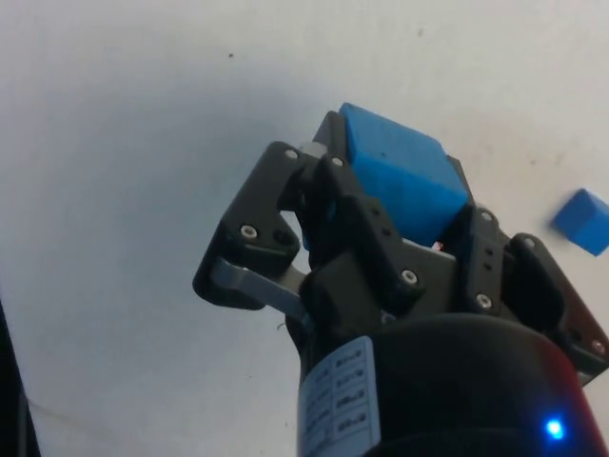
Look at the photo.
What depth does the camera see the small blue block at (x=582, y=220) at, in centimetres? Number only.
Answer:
39.7
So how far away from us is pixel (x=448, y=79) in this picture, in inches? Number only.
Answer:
14.3
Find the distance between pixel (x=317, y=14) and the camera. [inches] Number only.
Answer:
13.5
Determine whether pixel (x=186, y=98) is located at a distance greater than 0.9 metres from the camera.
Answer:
no
